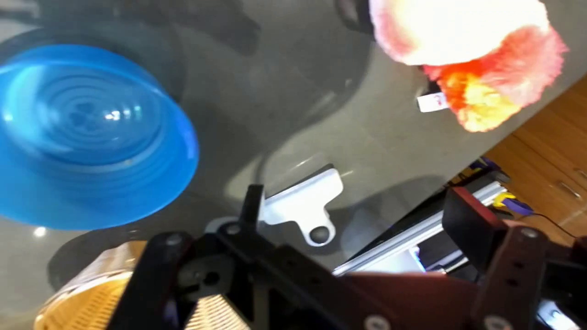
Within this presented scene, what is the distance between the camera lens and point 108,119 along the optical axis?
218 mm

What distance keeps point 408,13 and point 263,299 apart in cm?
17.2

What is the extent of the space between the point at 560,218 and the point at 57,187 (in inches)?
86.33

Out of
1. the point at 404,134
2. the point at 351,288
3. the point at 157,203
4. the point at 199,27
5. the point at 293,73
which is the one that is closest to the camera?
the point at 351,288

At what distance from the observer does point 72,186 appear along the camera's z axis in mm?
226

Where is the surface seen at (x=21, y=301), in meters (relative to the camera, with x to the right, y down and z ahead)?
(-0.260, 0.131, 0.321)

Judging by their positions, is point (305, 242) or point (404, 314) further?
point (305, 242)

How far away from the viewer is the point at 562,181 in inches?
71.68

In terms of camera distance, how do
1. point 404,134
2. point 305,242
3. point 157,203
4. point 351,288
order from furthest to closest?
point 305,242
point 404,134
point 157,203
point 351,288

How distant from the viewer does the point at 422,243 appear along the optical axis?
734 millimetres

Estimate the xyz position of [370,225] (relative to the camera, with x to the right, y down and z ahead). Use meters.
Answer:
(0.104, 0.083, 0.457)

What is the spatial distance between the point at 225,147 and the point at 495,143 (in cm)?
35.3

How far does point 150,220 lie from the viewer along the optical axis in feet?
1.001

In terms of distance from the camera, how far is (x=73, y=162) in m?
0.228

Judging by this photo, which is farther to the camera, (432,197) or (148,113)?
(432,197)

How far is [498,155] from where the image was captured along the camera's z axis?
2.078 meters

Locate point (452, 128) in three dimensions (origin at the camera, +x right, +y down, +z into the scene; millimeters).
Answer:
(177, -41, 377)

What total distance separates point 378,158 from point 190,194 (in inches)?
7.77

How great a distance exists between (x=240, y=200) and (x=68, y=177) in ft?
0.476

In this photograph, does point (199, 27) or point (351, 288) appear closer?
point (351, 288)

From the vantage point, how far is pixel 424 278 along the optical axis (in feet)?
0.313

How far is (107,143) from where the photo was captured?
0.748 ft
